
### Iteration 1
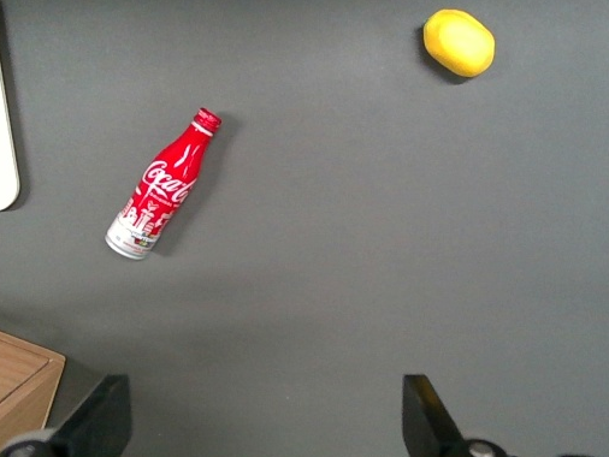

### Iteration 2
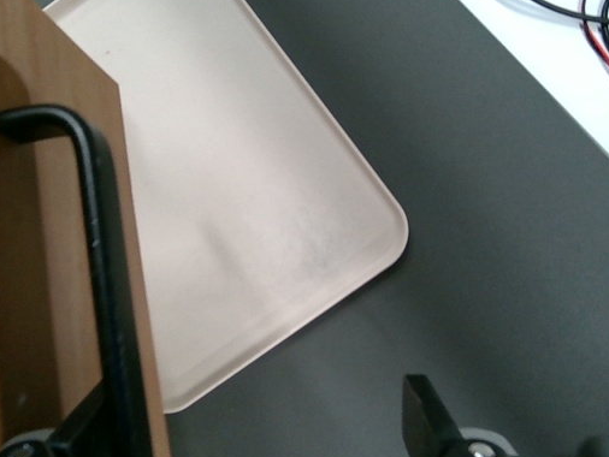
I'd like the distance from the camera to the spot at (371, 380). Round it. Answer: approximately 38 centimeters
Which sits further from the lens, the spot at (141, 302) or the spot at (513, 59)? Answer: the spot at (513, 59)
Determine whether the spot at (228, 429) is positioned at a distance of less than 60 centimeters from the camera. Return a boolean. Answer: true
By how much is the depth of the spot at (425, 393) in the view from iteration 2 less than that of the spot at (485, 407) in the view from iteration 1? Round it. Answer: 49 centimeters
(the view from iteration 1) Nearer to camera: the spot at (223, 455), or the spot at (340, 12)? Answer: the spot at (340, 12)
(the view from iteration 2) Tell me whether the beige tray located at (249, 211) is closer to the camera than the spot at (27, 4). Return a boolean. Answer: false
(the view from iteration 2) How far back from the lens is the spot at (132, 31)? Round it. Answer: approximately 43 centimeters
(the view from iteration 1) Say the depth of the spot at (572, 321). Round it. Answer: approximately 60 centimeters
